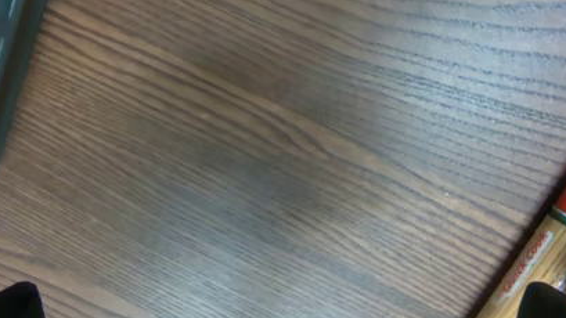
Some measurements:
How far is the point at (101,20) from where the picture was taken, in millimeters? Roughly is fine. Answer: Approx. 260 millimeters.
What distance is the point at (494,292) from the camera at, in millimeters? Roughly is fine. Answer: Approx. 268 millimeters.
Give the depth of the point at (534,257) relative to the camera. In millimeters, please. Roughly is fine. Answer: Approx. 242 millimeters.
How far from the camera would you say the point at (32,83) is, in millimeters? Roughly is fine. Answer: Approx. 274 millimeters.
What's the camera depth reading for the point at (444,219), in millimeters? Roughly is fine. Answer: Approx. 262 millimeters.
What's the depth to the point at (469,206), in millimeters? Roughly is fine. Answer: Approx. 259 millimeters.
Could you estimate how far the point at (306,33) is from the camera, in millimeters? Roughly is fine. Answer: Approx. 249 millimeters.
